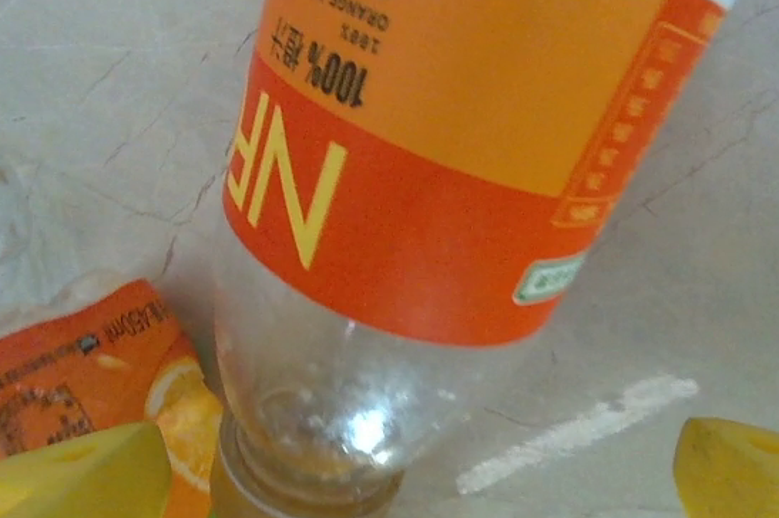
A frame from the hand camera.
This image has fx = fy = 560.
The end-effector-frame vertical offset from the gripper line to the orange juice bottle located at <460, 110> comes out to 5.9 cm up.
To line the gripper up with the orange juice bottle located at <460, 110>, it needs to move 0.4 cm to the right.
